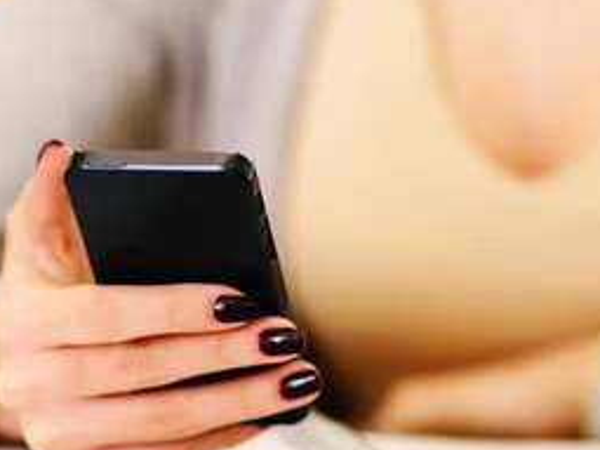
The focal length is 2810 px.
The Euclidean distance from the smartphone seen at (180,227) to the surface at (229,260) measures 21 mm.
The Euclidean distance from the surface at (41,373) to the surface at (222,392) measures 69 mm.
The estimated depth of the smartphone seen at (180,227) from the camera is 908 mm.
